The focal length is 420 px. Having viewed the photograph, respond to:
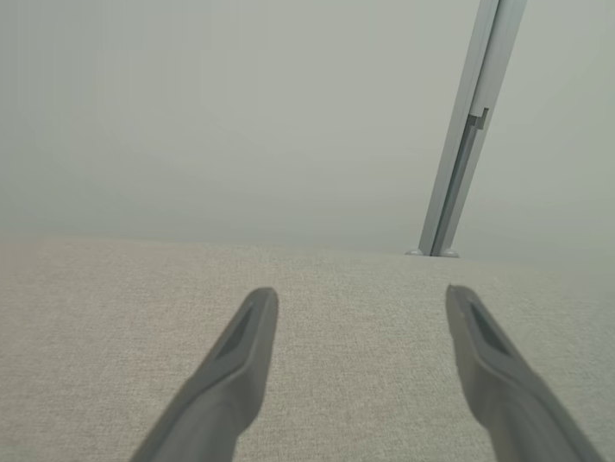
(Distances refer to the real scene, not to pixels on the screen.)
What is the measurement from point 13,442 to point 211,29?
1.746ft

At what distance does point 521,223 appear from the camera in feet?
2.50

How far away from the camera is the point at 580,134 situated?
69.4 centimetres

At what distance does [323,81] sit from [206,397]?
2.003ft

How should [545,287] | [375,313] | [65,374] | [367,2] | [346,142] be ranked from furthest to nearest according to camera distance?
[346,142], [367,2], [545,287], [375,313], [65,374]

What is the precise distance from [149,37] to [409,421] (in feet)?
1.88

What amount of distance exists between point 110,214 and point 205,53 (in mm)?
278

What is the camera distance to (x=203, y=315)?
12.18 inches

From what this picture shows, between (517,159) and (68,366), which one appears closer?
(68,366)

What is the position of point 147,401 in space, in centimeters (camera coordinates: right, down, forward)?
(-8.5, 9.2, 23.3)

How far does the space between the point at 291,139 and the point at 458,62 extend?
0.28 metres

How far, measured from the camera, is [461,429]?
22.4 centimetres

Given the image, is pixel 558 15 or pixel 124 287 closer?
pixel 124 287

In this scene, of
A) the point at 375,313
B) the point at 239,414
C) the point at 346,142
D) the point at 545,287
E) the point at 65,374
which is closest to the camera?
the point at 239,414

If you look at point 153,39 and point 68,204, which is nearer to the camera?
point 153,39

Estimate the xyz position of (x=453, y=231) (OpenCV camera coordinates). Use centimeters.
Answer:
(27.1, -0.2, 76.2)

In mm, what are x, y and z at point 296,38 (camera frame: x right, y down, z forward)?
(-13, -262, 608)

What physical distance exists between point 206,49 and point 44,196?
318 mm

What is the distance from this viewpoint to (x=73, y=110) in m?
0.62

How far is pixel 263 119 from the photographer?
64.8cm

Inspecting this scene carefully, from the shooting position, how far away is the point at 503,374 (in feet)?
0.22

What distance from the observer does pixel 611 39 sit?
0.63 metres

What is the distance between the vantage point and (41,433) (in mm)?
212
